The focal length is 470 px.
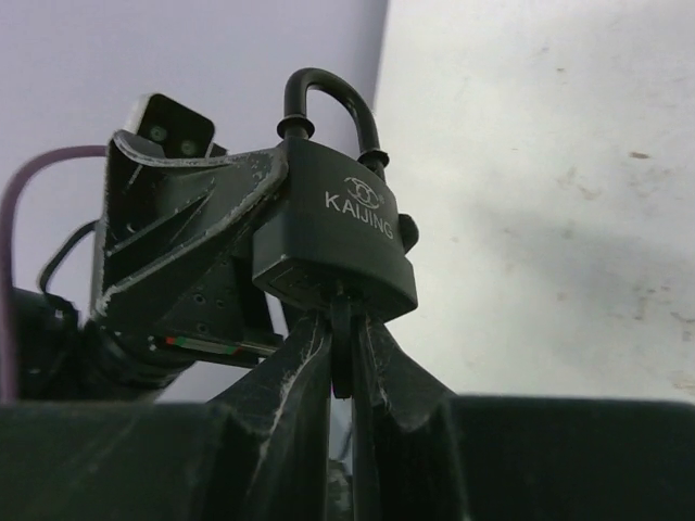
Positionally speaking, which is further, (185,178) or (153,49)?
(153,49)

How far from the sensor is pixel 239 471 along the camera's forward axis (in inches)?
1.76

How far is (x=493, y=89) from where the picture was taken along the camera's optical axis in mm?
417

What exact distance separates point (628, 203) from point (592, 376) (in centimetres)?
11.9

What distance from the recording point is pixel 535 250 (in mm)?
369

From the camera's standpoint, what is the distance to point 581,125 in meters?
0.331

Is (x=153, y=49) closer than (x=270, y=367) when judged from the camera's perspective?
No

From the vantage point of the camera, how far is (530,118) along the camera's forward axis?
0.375 meters

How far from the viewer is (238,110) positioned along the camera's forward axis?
23.92 inches

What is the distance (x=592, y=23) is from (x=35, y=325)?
1.264 ft

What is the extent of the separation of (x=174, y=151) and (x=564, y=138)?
0.271 m

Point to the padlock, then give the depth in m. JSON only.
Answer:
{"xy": [345, 233], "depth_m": 0.147}

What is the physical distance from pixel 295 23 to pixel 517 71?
12.92 inches

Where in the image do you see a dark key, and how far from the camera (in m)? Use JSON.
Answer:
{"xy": [340, 345], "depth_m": 0.129}

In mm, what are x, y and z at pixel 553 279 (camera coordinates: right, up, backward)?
(156, -14, -354)

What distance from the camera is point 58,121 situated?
1.764 feet

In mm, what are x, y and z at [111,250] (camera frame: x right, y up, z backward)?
(-87, 4, -173)

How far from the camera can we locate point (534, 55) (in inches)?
14.60

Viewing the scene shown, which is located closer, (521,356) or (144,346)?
(144,346)
